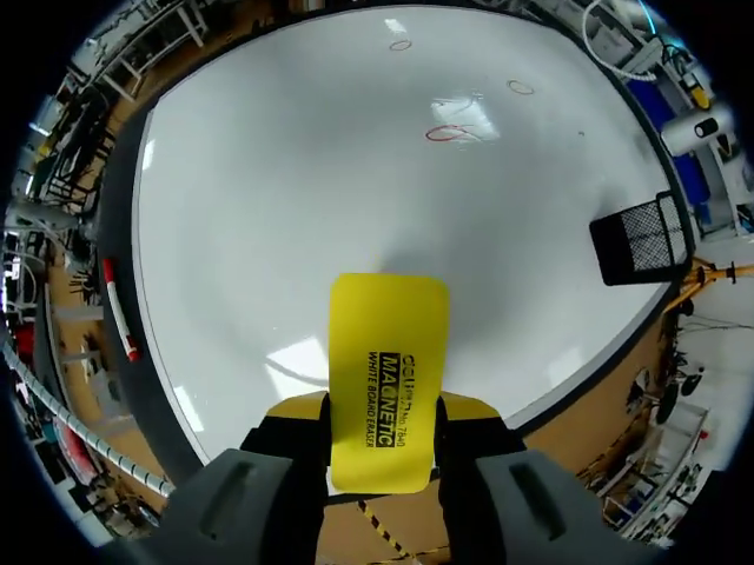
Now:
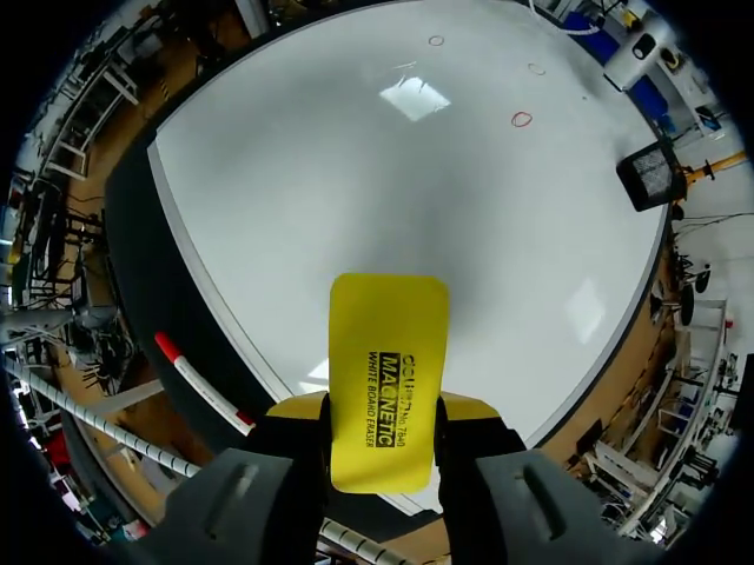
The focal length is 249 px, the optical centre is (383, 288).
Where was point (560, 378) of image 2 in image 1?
hidden
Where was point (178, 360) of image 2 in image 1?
[109, 285]
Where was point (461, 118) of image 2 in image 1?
[357, 126]
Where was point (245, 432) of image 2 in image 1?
[127, 351]
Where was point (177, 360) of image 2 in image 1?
[109, 285]
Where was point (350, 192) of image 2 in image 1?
[223, 190]
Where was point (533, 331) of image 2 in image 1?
hidden
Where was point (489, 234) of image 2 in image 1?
[318, 254]
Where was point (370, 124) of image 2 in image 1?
[268, 129]
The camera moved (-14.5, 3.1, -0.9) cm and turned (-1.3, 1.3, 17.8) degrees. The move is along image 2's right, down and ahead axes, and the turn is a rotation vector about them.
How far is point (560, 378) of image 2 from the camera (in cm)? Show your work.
Same point in image 1: hidden, so can't triangulate
Depth by eye ~ 18.5 cm
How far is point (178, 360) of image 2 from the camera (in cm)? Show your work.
Same point in image 1: (109, 285)
Lens distortion: too large to triangulate
Depth by eye ~ 16.9 cm
